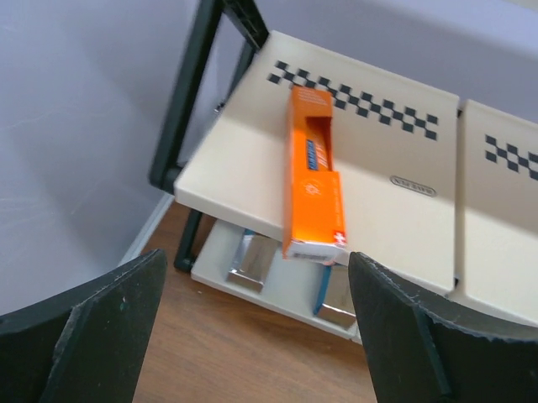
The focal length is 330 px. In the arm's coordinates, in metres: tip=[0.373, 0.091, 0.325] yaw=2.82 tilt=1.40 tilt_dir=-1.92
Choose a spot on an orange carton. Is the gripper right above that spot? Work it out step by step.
Orange carton: pixel (314, 227)
Where the gripper would land: (230, 353)
Gap right in the image ≈ 0.042 m
Gap up in the image ≈ 0.044 m
Image right, in the arm's axes = (cos(yaw), sin(yaw)) = (cos(2.82), sin(2.82)) = (-0.949, 0.316)
Image up, in the arm's axes = (-sin(yaw), cos(yaw)) = (-0.316, -0.949)
Move = gap right × image right + gap up × image up = 0.042 × (-0.949, 0.316) + 0.044 × (-0.316, -0.949) = (-0.054, -0.028) m
Goal = tip + move = (0.373, 0.091) + (-0.054, -0.028) = (0.319, 0.063) m
Distance to move = √((-0.054)² + (-0.028)²) = 0.061 m
Lined up (within 0.02 m)? 0.061 ≥ 0.02, so no
